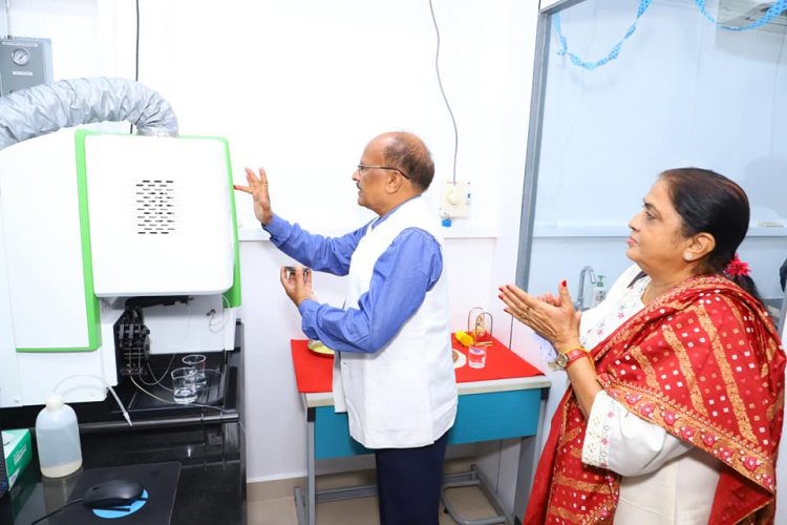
[request] So how far away from us is the spot at (417,282) in this picture? In cm, please. Round it.
[reply] 168
[request] Which sits in front relative to the camera, the spot at (665,331) or the man's eyeglasses at (382,167)?
[reply] spot at (665,331)
[request] Would the blue dress shirt at (381,294) be more than 90 centimetres from the camera in this shot?
[reply] yes
[request] Find the distance between the spot at (337,287) and the camera. In cm, please. Round it.
[reply] 254
[request] Could you estimate how far the spot at (345,214) is from the camera? In cm, please. Round it.
[reply] 251
